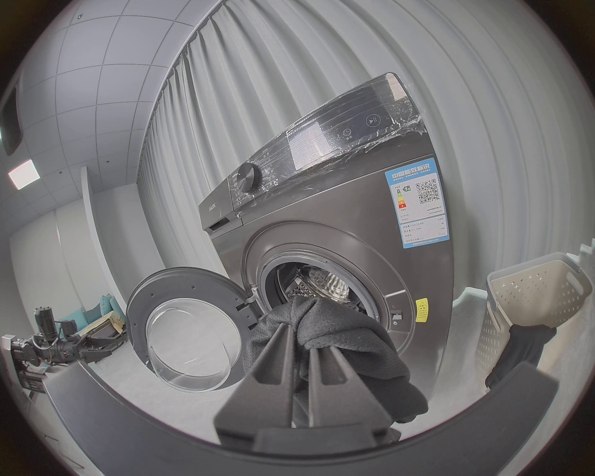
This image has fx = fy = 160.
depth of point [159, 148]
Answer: That's 61.7in.
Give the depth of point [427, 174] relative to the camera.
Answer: It's 6.2in away.
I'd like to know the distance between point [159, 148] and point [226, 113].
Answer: I get 61.9in.
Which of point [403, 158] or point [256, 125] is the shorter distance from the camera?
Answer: point [403, 158]
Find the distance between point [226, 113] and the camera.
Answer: I'd estimate 34.9in.
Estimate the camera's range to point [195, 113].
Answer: Looks like 40.1in.
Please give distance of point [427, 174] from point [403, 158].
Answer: roughly 1.4in
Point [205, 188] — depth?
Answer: 47.6in from the camera.
